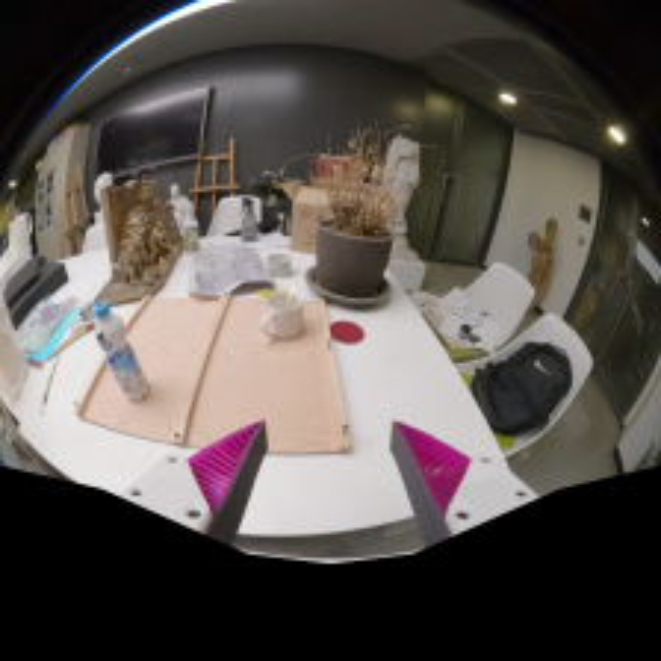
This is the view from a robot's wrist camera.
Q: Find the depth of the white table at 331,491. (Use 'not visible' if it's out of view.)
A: 0.330 m.
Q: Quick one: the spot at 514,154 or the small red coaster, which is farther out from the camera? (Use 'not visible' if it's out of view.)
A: The spot at 514,154.
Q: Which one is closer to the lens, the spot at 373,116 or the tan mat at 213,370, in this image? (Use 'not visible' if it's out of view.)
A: The tan mat at 213,370.
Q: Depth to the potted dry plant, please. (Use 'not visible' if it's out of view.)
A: 0.640 m.
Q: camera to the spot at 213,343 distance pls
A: 0.541 m.
